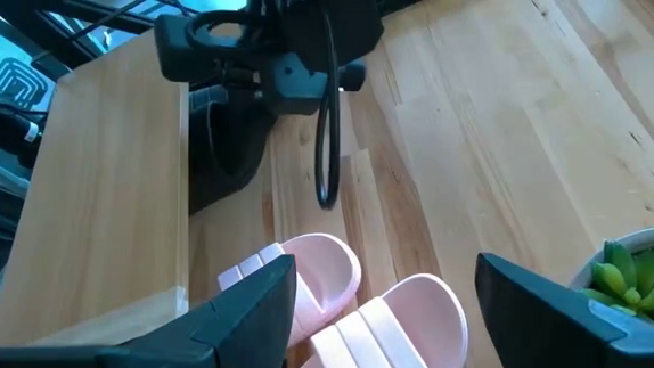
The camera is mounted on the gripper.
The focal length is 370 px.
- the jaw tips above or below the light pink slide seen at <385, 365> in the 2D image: above
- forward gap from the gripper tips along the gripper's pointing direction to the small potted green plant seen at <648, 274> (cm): 6.9
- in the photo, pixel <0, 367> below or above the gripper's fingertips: below
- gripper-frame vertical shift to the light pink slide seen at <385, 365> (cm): down 16.2
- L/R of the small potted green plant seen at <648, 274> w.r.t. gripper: right
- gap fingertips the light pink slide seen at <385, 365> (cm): 20.8
